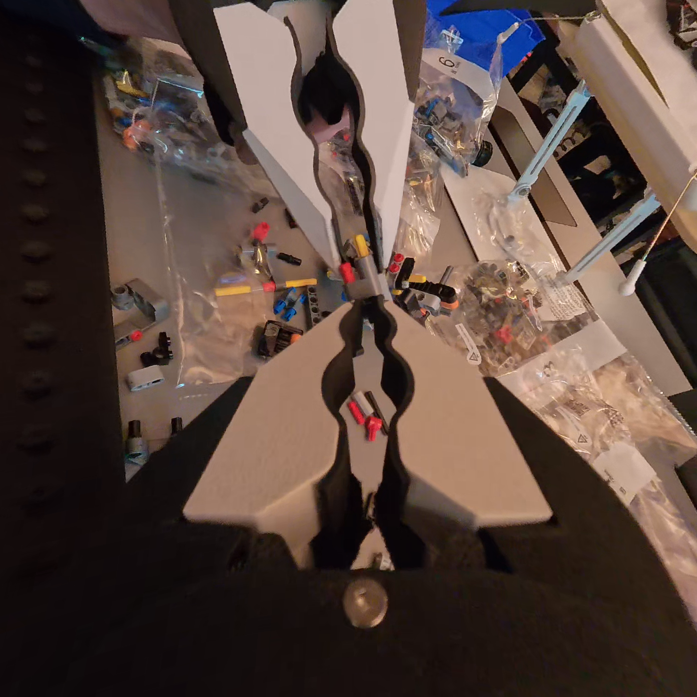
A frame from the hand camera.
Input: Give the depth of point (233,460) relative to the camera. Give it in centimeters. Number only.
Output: 7.5
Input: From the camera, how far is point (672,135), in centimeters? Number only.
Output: 25.6
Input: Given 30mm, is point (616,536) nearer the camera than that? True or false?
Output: False
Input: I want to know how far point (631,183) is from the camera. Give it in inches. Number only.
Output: 67.5
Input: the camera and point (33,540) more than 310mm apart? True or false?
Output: False
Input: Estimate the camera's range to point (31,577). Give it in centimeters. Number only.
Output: 13.8
